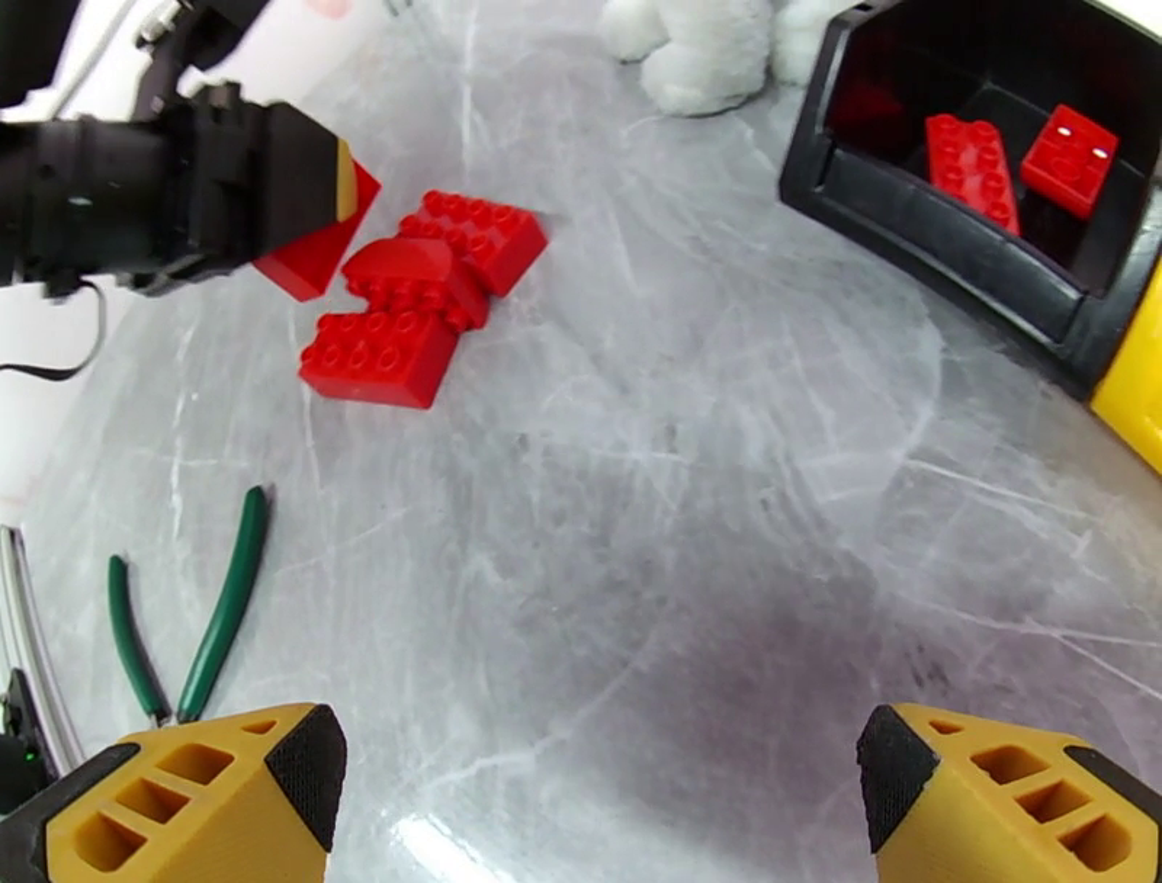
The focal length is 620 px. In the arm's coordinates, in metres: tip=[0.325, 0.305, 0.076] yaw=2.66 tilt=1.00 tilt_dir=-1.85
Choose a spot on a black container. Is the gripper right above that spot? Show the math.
Black container: at (901, 63)
Where the gripper would land: (681, 749)
Gap right in the picture ≈ 0.110 m
Gap up in the picture ≈ 0.197 m
Picture right, in the arm's axes = (cos(yaw), sin(yaw)) = (cos(2.66), sin(2.66)) = (-0.886, 0.463)
Picture up, in the arm's axes = (-sin(yaw), cos(yaw)) = (-0.463, -0.886)
Move = gap right × picture right + gap up × picture up = 0.110 × (-0.886, 0.463) + 0.197 × (-0.463, -0.886) = (-0.189, -0.124) m
New position = tip + move = (0.325, 0.305) + (-0.189, -0.124) = (0.136, 0.181) m
Distance to move = √((-0.189)² + (-0.124)²) = 0.226 m
Lined up (within 0.02 m)? 0.226 ≥ 0.02, so no
